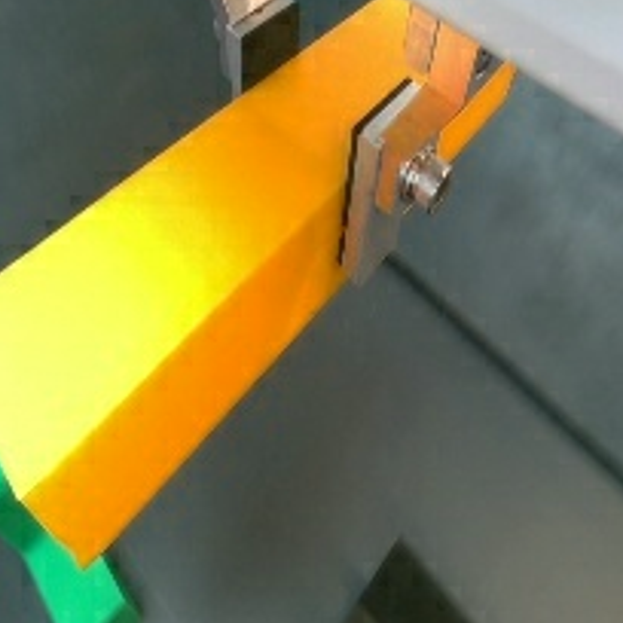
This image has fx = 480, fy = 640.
For this image, determine the depth of the surface at 19,169.
13.0 in
From where this photo was taken, how far away is the surface at 181,386?
4.2 in
Can you estimate how far the surface at 386,193 is from the surface at 389,450?
9.4 in
In this picture, how far from the camera is the surface at 389,450?
13.2 in
How far is the surface at 453,313 from me, looking through this camera?
15.1 in
Tell me how far into the scene the surface at 484,68 sits, measured from the camera.
4.0 in
